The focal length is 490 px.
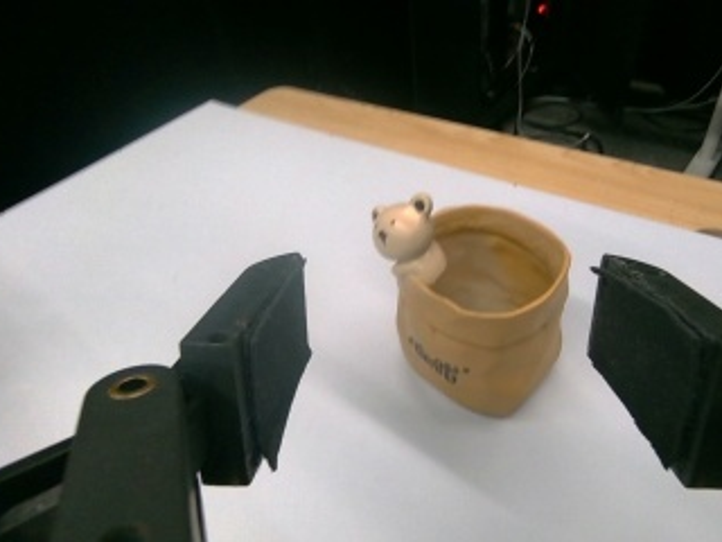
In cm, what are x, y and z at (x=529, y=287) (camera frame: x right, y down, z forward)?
(8.7, 0.9, 24.6)

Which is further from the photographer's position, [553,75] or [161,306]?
[553,75]

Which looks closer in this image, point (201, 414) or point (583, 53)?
point (201, 414)

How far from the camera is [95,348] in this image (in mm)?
332

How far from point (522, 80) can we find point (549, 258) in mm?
1764

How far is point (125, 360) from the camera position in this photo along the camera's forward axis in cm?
31.9

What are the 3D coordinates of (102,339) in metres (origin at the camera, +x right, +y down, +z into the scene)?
(-0.168, 0.045, 0.337)

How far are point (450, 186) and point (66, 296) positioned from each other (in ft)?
0.982

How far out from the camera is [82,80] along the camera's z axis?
0.711 meters

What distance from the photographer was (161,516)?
0.049 m

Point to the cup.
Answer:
[483, 306]

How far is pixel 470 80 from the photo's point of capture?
148.1 cm

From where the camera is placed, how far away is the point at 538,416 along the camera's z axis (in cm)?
23.5

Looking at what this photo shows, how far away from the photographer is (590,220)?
33.2 centimetres

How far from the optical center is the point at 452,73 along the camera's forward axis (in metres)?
1.450

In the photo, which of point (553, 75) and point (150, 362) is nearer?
point (150, 362)

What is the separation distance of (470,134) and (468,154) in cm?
3.9

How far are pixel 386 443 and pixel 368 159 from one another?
0.273m
